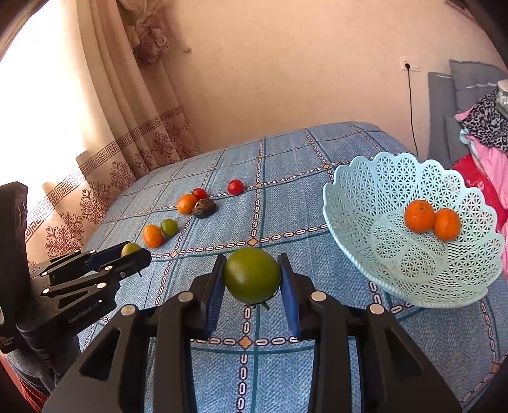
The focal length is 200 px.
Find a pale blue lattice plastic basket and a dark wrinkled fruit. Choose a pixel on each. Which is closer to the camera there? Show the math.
Pale blue lattice plastic basket: pixel (367, 198), depth ≈ 21.2 cm
Dark wrinkled fruit: pixel (205, 207), depth ≈ 32.0 cm
Depths: 21.2 < 32.0
Closer to the camera: pale blue lattice plastic basket
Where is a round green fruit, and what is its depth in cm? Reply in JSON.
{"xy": [251, 271], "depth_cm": 10.0}
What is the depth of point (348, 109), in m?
0.98
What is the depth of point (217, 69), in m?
0.92
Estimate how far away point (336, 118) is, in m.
1.04
